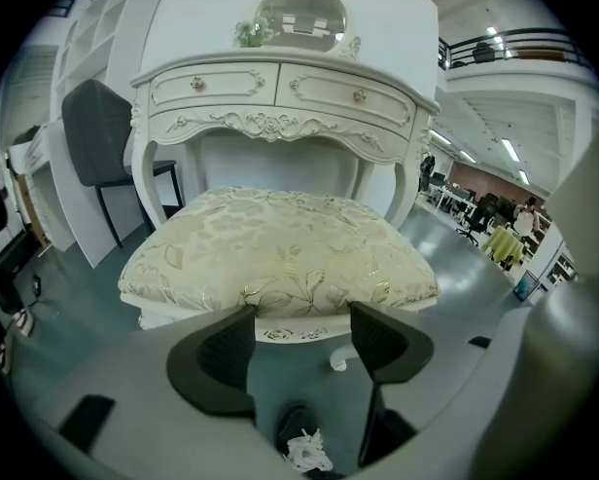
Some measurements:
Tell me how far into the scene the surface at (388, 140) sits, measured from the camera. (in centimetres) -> 32.3 cm.
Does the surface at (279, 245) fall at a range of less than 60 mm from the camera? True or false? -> False.
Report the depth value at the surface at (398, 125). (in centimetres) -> 29.5 cm.
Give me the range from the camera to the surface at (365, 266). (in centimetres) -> 12.1 cm.
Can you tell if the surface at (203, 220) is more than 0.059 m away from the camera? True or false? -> True.
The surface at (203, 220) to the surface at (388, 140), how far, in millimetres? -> 467 mm.
